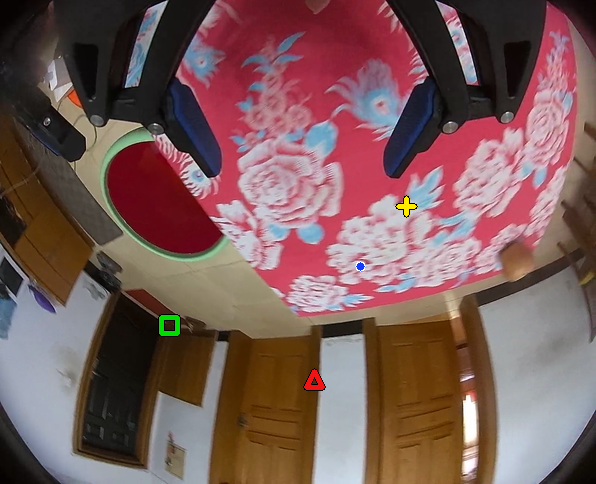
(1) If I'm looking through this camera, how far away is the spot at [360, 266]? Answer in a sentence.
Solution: Along the camera's viewing axis, the spot at [360, 266] is 33.7 cm out.
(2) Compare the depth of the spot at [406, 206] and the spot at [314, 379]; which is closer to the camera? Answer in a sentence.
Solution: In this photo, of the spot at [406, 206] and the spot at [314, 379], the one closer to the camera is the spot at [406, 206].
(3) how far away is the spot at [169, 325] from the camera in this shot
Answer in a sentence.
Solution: The depth at the spot at [169, 325] is 236.8 cm.
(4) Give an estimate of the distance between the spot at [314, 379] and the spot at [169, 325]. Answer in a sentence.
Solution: The distance from the spot at [314, 379] to the spot at [169, 325] is 191.6 cm.
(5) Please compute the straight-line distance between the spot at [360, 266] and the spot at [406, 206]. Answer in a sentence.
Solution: distance from the spot at [360, 266] to the spot at [406, 206] is roughly 12.4 cm
